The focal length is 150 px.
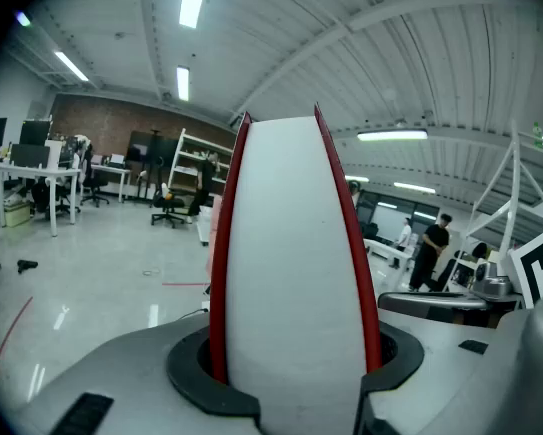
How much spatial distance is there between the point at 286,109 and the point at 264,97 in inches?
20.65

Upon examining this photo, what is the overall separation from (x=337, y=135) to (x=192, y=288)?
375.7 centimetres

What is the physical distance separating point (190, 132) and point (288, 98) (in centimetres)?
272.5

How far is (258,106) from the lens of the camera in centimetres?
305.9

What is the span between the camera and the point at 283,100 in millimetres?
2601

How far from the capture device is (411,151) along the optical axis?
7.556 feet

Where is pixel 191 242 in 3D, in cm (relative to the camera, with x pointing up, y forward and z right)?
(-35.9, 217.3, -121.5)

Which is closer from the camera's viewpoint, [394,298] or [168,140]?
[394,298]

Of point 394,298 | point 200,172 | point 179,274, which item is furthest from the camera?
point 200,172

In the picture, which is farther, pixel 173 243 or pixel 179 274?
pixel 173 243

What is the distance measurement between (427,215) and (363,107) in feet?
14.455

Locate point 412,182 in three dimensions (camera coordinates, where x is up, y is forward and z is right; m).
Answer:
(1.104, 3.186, 3.934)

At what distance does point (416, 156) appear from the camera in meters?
2.344

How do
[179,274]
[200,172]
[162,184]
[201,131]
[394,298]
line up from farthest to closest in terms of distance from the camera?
[201,131]
[200,172]
[162,184]
[179,274]
[394,298]

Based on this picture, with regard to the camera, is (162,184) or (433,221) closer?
(162,184)

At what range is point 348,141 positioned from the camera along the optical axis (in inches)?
127.46

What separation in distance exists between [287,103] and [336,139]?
1.518 meters

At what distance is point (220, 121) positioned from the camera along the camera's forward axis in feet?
12.993

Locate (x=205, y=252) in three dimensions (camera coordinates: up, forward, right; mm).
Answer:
(-469, 2006, -920)

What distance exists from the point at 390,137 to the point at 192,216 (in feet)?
12.847

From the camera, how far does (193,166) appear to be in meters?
3.763

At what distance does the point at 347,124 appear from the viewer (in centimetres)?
260.2

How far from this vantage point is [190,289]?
1.221 m
